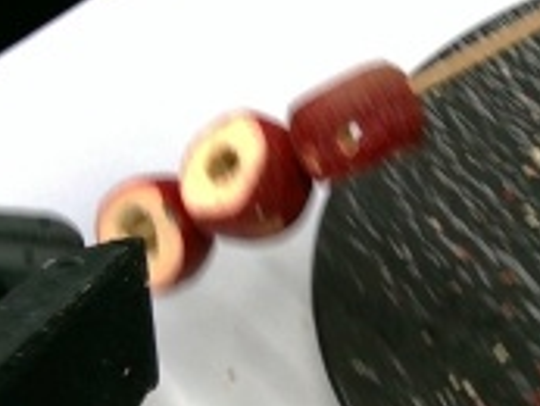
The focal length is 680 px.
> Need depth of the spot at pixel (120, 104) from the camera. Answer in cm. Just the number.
37.1
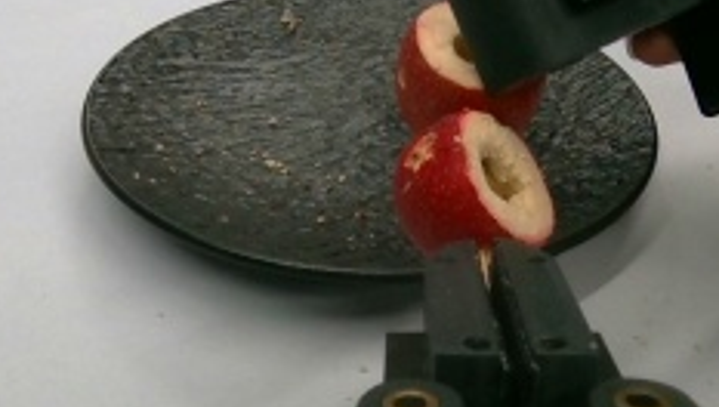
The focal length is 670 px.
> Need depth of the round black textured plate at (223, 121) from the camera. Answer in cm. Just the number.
25.6
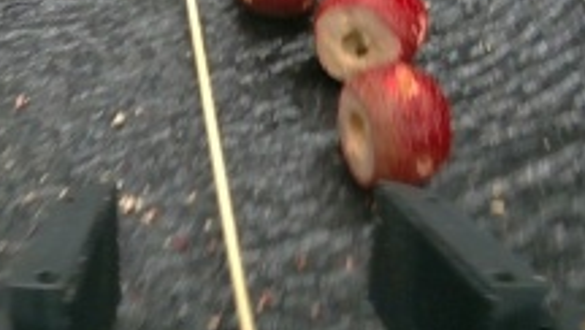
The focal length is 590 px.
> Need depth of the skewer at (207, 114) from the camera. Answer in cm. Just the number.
16.8
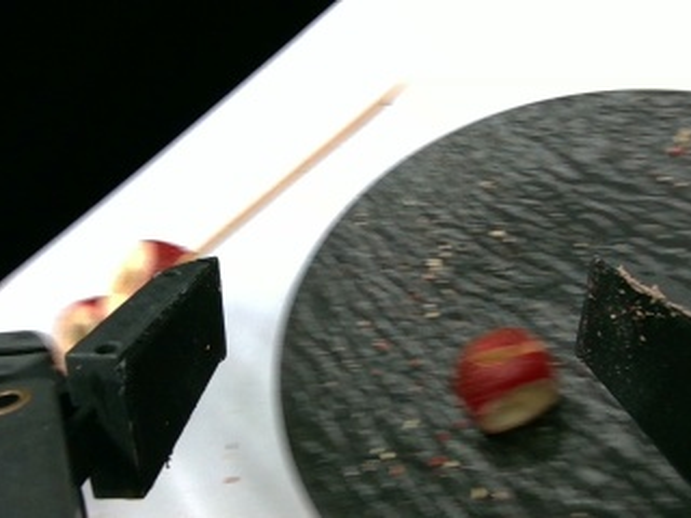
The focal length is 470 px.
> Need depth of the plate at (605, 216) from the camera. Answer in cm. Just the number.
17.3
